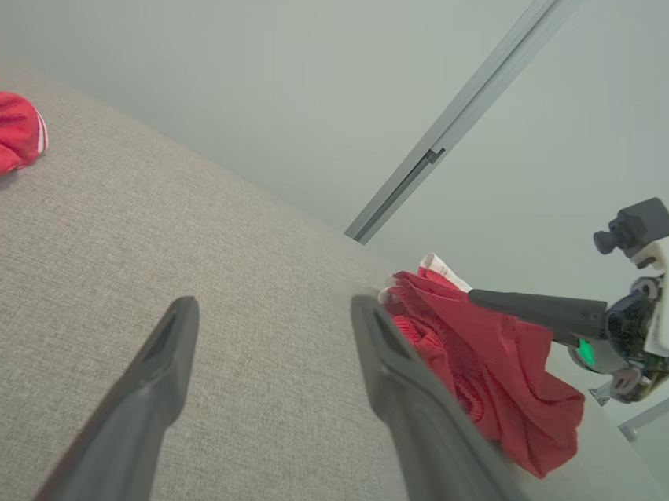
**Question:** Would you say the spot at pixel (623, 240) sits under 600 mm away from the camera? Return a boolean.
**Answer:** True

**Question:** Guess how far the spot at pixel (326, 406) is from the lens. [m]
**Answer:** 0.243 m

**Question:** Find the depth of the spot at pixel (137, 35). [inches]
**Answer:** 23.3 in

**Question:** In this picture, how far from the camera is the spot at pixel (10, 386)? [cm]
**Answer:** 14.0 cm

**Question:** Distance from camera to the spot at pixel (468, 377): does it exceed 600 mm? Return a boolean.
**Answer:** False

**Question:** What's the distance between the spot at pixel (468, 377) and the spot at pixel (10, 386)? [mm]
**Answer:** 314 mm

